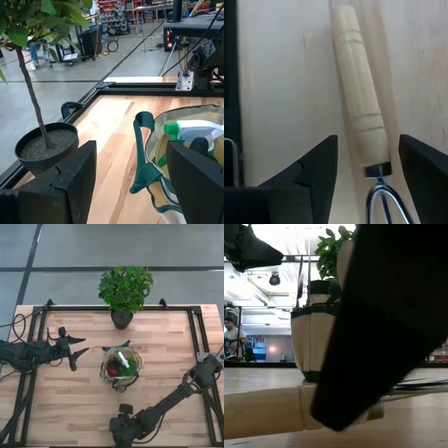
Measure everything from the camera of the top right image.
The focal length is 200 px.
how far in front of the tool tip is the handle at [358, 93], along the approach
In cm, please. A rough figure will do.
2
